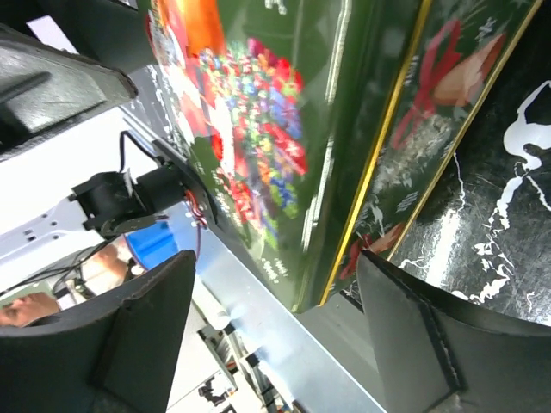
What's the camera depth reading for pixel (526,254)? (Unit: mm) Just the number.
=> 144
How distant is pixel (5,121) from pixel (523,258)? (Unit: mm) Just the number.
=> 253
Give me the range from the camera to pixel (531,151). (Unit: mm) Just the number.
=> 124
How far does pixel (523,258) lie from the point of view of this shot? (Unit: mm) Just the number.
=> 145
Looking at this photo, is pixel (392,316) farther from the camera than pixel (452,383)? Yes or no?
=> yes
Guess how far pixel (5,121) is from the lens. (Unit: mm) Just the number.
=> 167
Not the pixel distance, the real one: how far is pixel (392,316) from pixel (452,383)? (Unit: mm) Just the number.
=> 35
